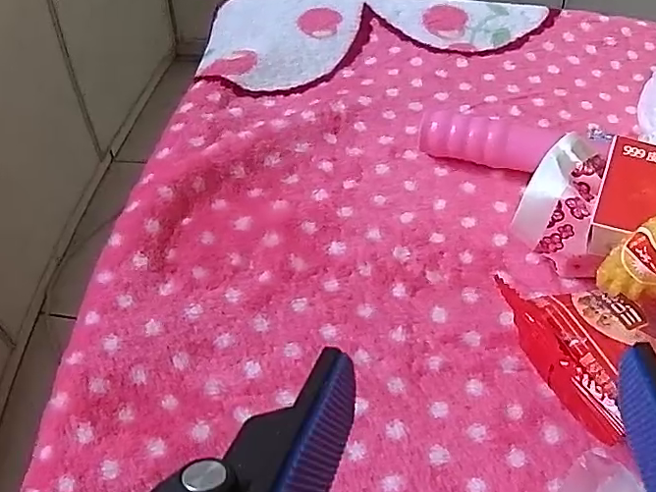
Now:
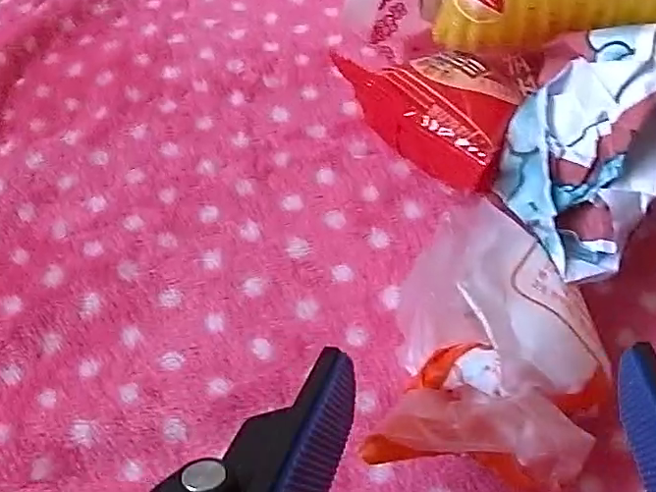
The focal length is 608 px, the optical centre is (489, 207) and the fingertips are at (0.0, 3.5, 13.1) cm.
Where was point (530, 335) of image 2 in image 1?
out of view
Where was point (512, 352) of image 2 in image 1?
out of view
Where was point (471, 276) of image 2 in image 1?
out of view
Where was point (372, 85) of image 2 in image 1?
[532, 320]
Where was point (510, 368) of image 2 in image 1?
out of view
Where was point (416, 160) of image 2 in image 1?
[564, 400]
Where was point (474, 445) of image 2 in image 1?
out of view
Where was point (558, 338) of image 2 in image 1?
out of view
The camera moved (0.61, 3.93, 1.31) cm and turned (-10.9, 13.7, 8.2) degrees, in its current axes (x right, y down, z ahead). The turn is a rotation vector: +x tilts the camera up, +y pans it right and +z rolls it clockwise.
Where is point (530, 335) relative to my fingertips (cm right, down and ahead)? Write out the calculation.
In image 1: out of view, so can't triangulate
Estimated depth ≈ 14.4 cm
Right of the camera = (x − centre x) × depth / focal length = (530 − 489) × 14.4 / 608 = 1.0 cm
Down from the camera = (y − centre y) × depth / focal length = (335 − 207) × 14.4 / 608 = 3.0 cm
Offset = (right, down, depth) − fingertips = (1.0, 3.0, 14.4) − (0.0, 3.5, 13.1) = (1.0, -0.5, 1.3) cm
Between the fingers? maybe
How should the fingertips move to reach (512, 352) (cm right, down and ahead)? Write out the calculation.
In image 1: out of view, so can't triangulate
Estimated depth ≈ 13.7 cm
Right of the camera = (x − centre x) × depth / focal length = (512 − 489) × 13.7 / 608 = 0.5 cm
Down from the camera = (y − centre y) × depth / focal length = (352 − 207) × 13.7 / 608 = 3.3 cm
Offset = (right, down, depth) − fingertips = (0.5, 3.3, 13.7) − (0.0, 3.5, 13.1) = (0.5, -0.2, 0.6) cm
Between the fingers? maybe
